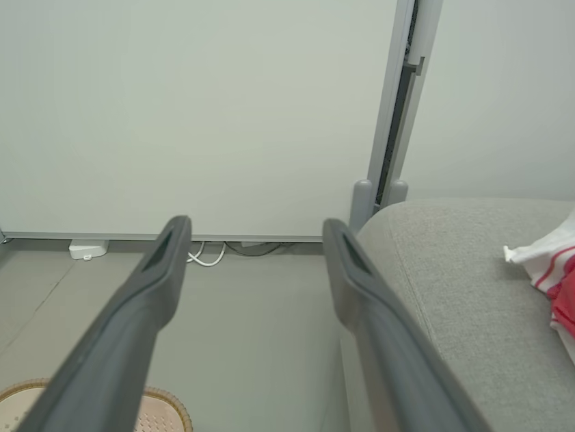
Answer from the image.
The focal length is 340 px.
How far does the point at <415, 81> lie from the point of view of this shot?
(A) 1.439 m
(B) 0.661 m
B
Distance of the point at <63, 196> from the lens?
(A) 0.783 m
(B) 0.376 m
A
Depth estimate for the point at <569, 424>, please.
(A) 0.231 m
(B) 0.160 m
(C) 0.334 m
A
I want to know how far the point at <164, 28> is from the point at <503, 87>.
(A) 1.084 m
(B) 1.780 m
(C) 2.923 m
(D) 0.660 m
D
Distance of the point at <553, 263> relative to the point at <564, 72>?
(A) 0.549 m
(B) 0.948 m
A
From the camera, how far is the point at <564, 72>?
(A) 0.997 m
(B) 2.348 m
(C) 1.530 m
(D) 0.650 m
D
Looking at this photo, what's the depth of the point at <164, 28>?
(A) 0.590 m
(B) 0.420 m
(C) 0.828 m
A
